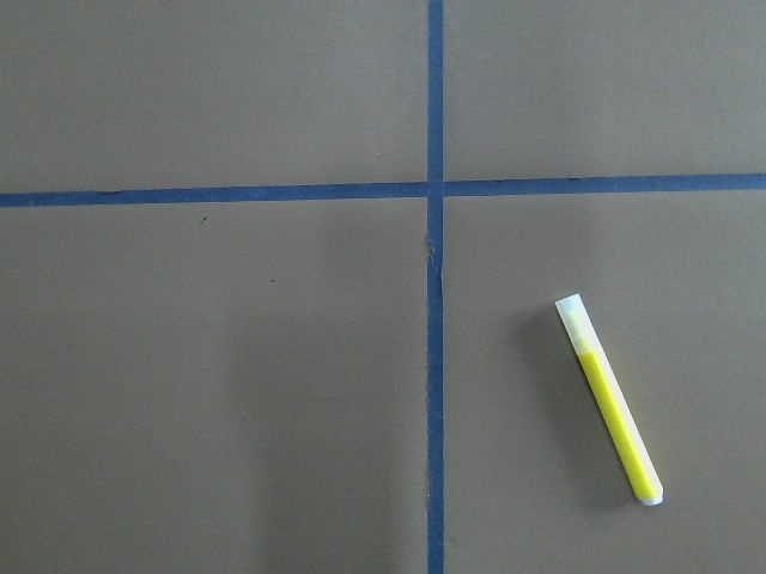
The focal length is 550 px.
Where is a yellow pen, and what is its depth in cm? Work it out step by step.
Position in the image: (609, 401)
Opposite edges: (565, 298), (654, 505)
Apparent size = sqrt((654 - 565)^2 + (505 - 298)^2) = 225 px
True size: about 13.4 cm
Distance from the camera = focal length * true size / apparent size = 550 * 13.4 / 225 = 32.8 cm
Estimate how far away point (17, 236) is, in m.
0.39
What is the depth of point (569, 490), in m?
0.34
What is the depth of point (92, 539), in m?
0.37
